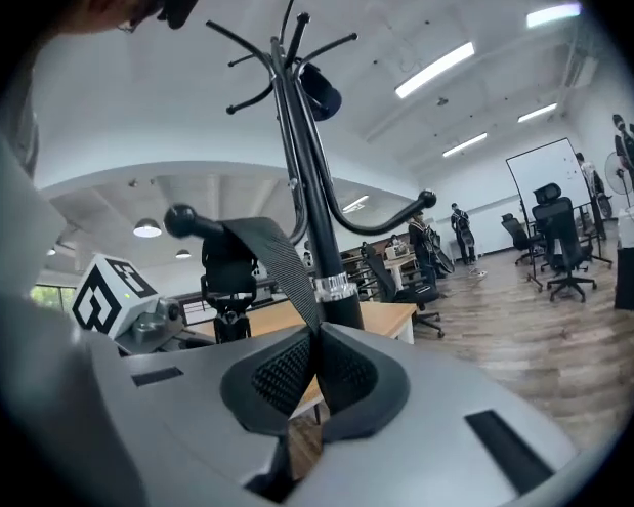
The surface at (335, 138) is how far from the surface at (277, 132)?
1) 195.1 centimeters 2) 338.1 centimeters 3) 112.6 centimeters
3
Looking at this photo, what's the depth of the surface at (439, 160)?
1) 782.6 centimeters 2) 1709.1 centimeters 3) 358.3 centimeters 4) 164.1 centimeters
3
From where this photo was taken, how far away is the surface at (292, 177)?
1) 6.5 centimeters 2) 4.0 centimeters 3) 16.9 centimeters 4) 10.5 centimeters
3
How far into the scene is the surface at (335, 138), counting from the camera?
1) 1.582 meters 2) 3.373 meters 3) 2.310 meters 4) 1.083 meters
3
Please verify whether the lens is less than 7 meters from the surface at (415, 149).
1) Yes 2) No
1
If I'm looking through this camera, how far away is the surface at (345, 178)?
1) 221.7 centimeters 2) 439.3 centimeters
1
